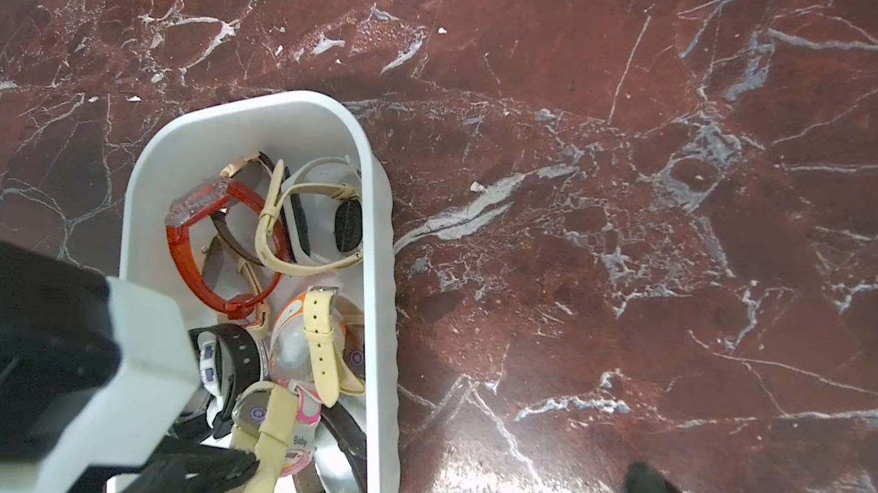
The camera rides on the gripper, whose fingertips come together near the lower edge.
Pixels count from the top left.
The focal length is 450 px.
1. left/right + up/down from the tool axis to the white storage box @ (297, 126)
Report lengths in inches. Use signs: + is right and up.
-2.3, 0.8
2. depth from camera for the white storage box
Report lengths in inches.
10.3
